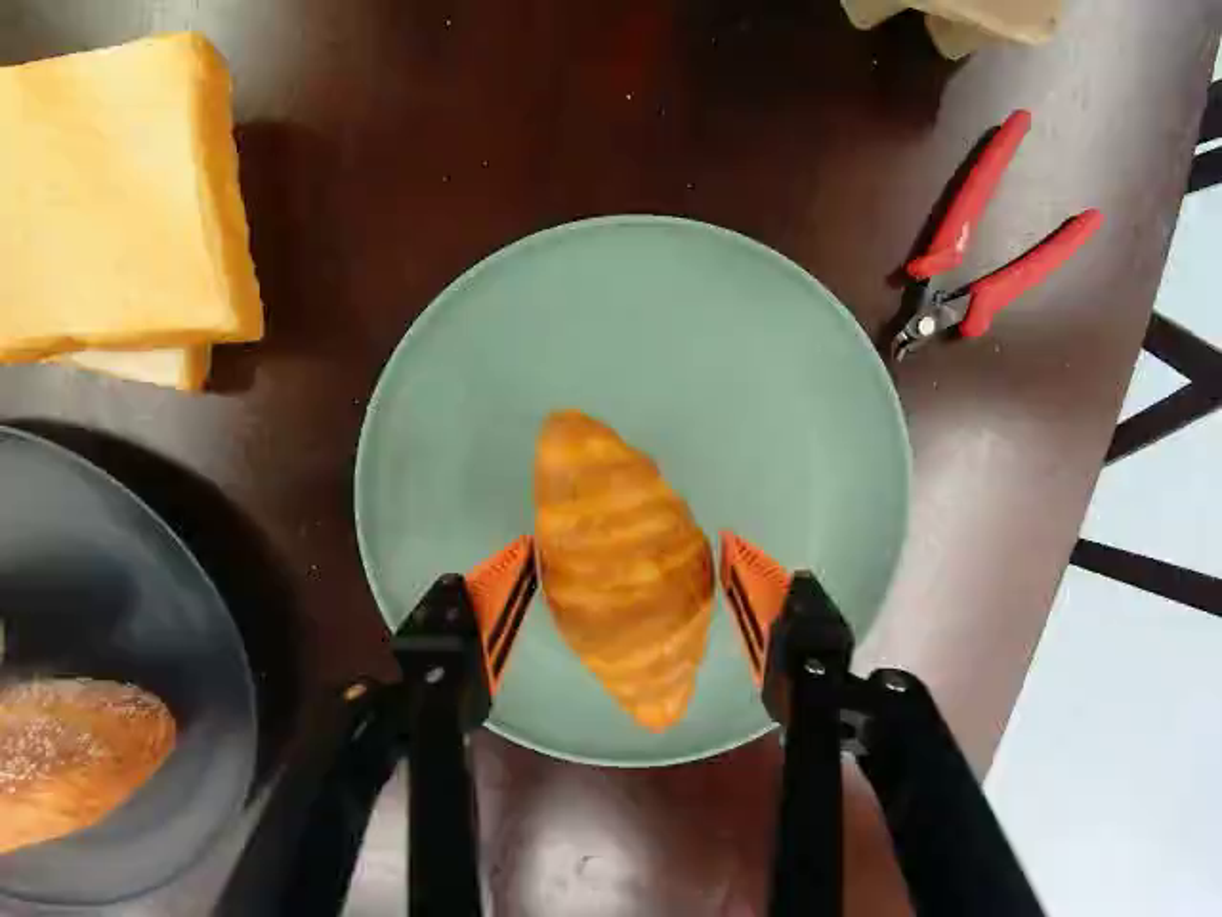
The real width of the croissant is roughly 0.06 m.
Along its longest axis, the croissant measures 0.11 m.
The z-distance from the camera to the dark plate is 0.22 m.
